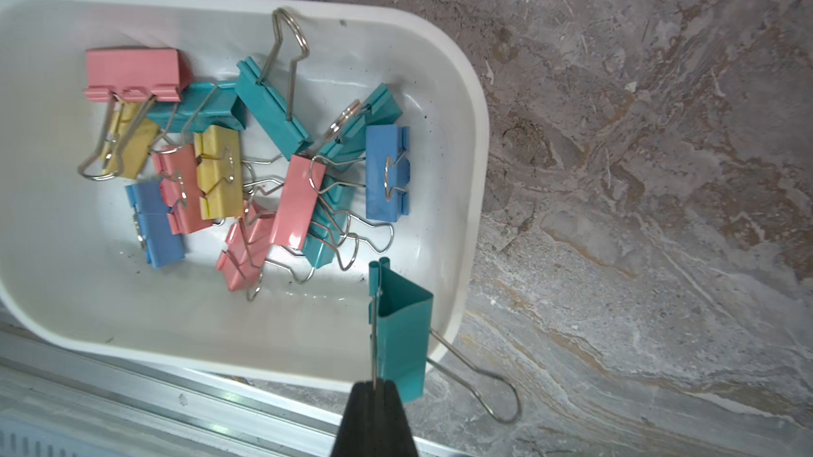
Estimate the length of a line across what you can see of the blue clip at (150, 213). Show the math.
True size ≈ 5.1 cm
Edges: (139, 183), (169, 263)
Size in the image = sqrt((169 - 139)^2 + (263 - 183)^2) = 85 px
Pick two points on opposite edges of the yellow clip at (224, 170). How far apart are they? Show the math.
True size ≈ 2.6 cm
Edges: (197, 173), (241, 169)
Size in the image = sqrt((241 - 197)^2 + (173 - 169)^2) = 44 px
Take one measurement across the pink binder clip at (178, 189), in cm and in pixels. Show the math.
True size ≈ 2.4 cm
Edges: (162, 194), (198, 185)
Size in the image = sqrt((198 - 162)^2 + (194 - 185)^2) = 37 px
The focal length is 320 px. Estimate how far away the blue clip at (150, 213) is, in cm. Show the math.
Distance from the camera = focal length * true size / size in the image = 320 * 5.1 / 85 = 19.2 cm
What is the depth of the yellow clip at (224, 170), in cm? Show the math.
Distance from the camera = focal length * true size / size in the image = 320 * 2.6 / 44 = 18.9 cm
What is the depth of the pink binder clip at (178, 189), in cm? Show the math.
Distance from the camera = focal length * true size / size in the image = 320 * 2.4 / 37 = 20.8 cm
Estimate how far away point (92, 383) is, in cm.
25.4
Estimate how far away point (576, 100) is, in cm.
18.9
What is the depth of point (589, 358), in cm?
21.6
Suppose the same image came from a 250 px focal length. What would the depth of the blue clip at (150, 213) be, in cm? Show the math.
Distance from the camera = focal length * true size / size in the image = 250 * 5.1 / 85 = 15.0 cm
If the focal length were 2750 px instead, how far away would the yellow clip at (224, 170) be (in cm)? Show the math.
Distance from the camera = focal length * true size / size in the image = 2750 * 2.6 / 44 = 162.5 cm
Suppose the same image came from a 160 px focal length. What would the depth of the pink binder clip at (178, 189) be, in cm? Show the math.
Distance from the camera = focal length * true size / size in the image = 160 * 2.4 / 37 = 10.4 cm
